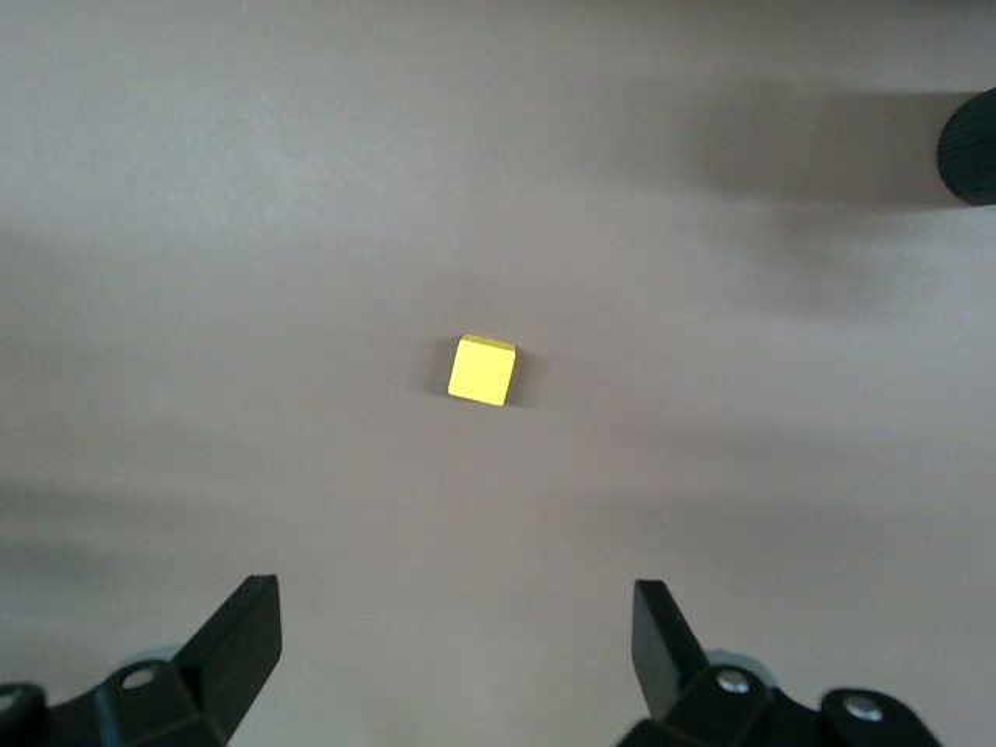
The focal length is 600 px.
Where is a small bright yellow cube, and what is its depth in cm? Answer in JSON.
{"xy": [483, 366], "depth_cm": 51.9}
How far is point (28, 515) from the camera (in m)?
0.611
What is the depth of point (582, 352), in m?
0.563
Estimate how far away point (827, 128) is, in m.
0.520
